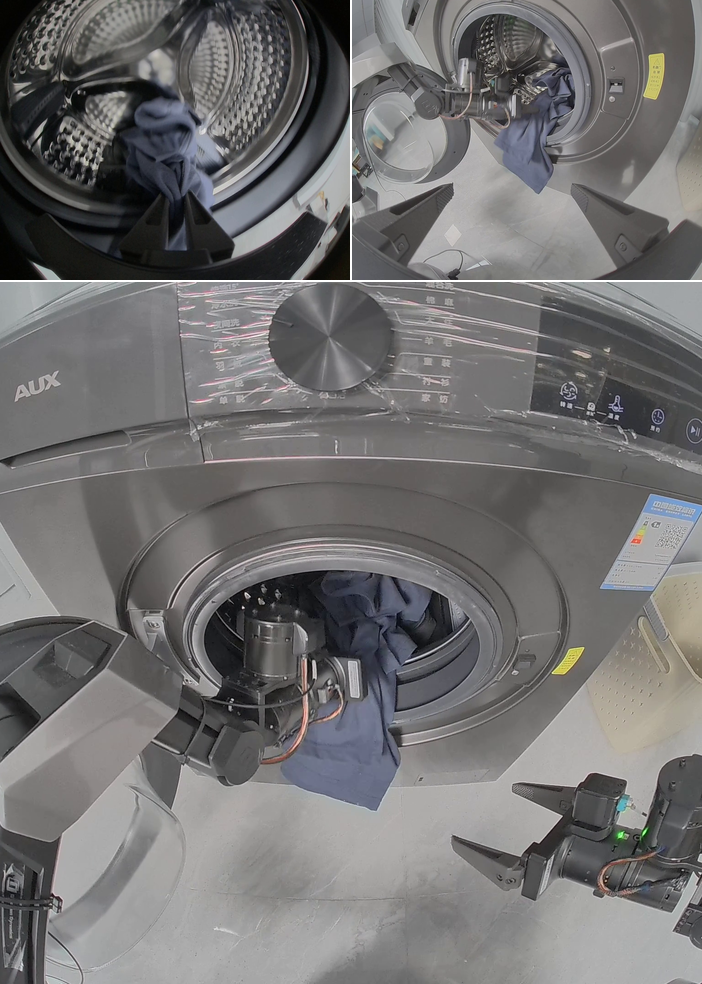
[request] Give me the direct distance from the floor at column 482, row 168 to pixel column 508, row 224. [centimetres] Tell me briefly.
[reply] 37.8 cm or so.
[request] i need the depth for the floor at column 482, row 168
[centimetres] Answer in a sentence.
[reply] It's 75.7 cm away.
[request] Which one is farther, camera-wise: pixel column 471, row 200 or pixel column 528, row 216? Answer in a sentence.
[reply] It would be pixel column 471, row 200.
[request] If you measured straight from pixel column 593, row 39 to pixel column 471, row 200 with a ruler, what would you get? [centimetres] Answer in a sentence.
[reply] My estimate is 77.1 cm.
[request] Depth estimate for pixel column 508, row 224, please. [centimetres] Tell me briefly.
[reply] Around 49.5 cm.
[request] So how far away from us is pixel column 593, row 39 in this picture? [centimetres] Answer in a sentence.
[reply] That's 10.5 cm.
